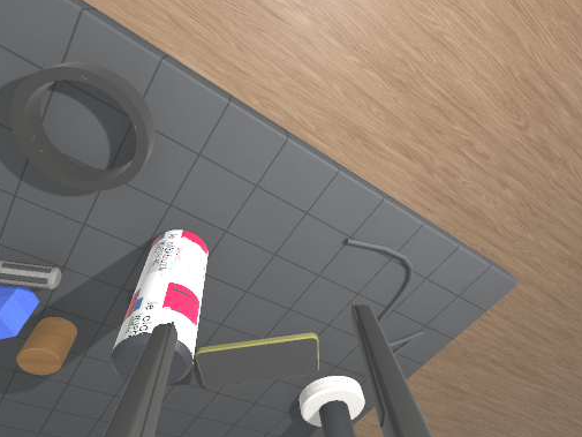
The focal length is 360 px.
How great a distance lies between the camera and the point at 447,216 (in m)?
1.276

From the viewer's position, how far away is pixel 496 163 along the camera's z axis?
1.188m

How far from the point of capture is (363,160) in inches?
44.40

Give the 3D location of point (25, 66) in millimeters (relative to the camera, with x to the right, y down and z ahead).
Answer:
(-192, -110, 258)

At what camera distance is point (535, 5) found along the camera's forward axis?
953mm

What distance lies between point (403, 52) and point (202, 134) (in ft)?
2.851

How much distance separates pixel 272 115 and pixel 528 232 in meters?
1.074

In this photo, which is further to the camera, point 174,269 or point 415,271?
point 415,271

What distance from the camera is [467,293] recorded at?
0.433 metres

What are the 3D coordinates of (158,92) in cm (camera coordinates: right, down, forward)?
(-10.3, -9.8, 27.7)

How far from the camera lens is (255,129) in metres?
0.301

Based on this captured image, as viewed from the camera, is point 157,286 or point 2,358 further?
point 2,358

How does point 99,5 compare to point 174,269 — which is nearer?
point 174,269

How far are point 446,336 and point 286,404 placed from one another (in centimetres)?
24.0

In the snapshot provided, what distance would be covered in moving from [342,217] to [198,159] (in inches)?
5.84

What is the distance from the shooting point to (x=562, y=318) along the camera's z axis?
1653mm

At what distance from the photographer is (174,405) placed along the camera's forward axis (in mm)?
478
